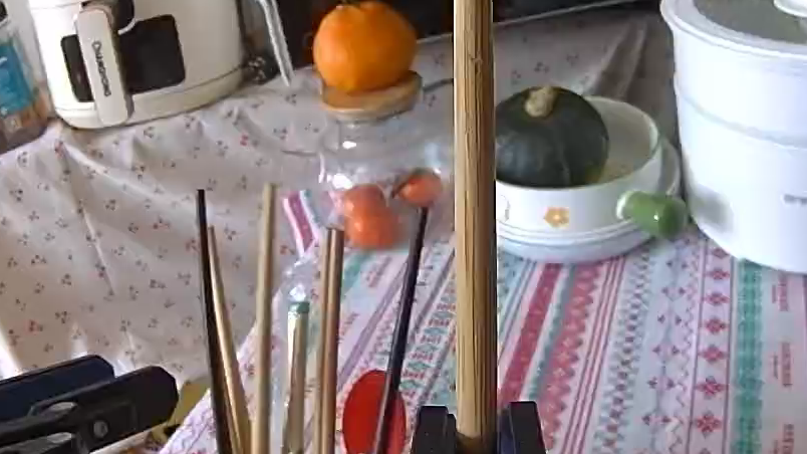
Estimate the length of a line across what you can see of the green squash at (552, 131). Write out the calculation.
Real span: about 7.8 cm
Endpoints: (552, 86), (552, 187)
Span in pixels = 187 - 86 = 101 px
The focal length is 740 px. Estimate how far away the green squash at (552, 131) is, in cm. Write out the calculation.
Depth = focal length * real span / span in pixels = 740 * 7.8 / 101 = 57.1 cm
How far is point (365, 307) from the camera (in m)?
0.564
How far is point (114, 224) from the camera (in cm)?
75.2
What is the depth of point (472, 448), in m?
0.115
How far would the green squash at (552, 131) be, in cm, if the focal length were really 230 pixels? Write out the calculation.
Depth = focal length * real span / span in pixels = 230 * 7.8 / 101 = 17.8 cm
